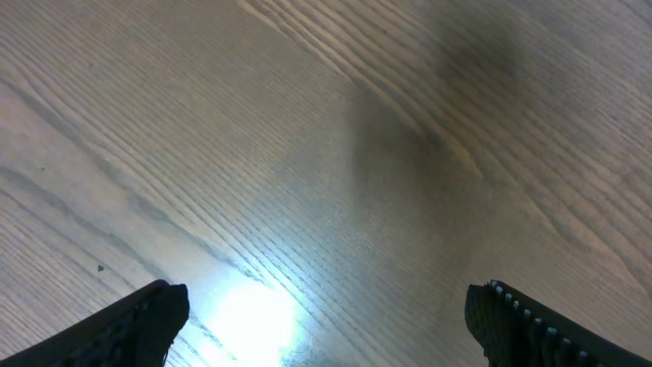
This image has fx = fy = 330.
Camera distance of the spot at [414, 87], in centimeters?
The camera is 28.6 centimeters from the spot at [414, 87].
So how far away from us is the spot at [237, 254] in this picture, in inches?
The depth is 11.2 inches.
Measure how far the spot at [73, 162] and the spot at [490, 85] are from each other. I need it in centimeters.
~37.5 centimeters
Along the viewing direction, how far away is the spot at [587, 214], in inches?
Somewhere near 10.8 inches.
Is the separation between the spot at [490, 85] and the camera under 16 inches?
yes
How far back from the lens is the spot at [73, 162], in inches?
The camera is 11.6 inches from the spot at [73, 162].
